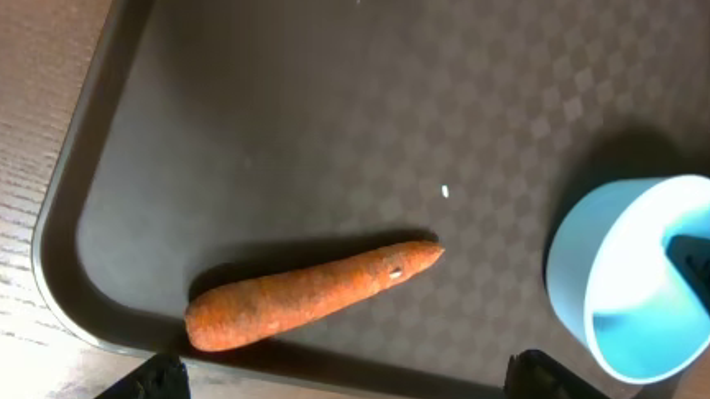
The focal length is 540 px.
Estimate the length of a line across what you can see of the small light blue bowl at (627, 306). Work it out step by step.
Actual size ≈ 11.3 cm
Edge pixels: (611, 373), (663, 179)
Apparent size = √((663 − 611)² + (373 − 179)²) = 201 px
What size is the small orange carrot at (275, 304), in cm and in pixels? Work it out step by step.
Actual size ≈ 11.6 cm
Edge pixels: (186, 326), (419, 271)
Apparent size = √((419 − 186)² + (326 − 271)²) = 239 px
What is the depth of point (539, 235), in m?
0.32
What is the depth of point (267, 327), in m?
0.24
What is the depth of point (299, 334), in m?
0.27
